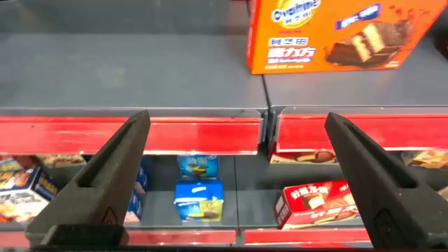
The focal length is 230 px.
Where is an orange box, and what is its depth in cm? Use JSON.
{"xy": [313, 35], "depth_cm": 22.4}
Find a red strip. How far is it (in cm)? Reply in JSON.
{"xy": [33, 135], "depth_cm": 23.2}
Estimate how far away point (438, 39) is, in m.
0.306
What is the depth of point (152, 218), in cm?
60.0
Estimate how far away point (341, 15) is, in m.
0.209
